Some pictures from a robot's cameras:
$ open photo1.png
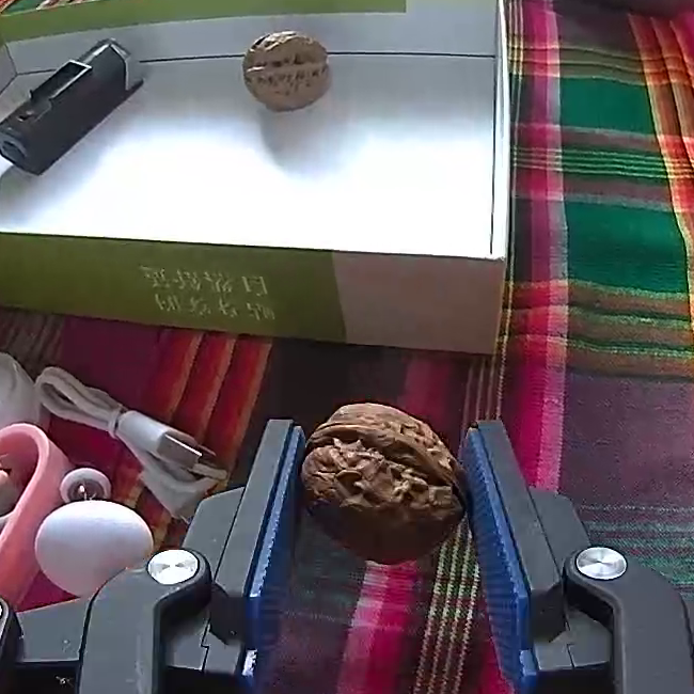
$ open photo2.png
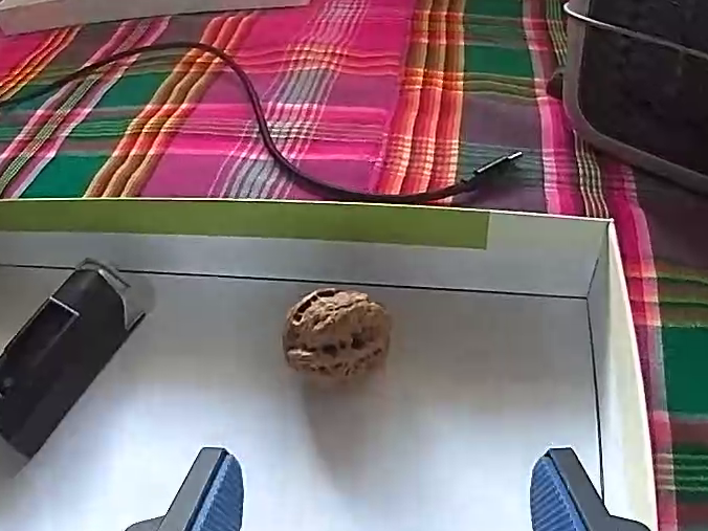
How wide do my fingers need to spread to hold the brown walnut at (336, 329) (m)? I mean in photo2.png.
0.03 metres
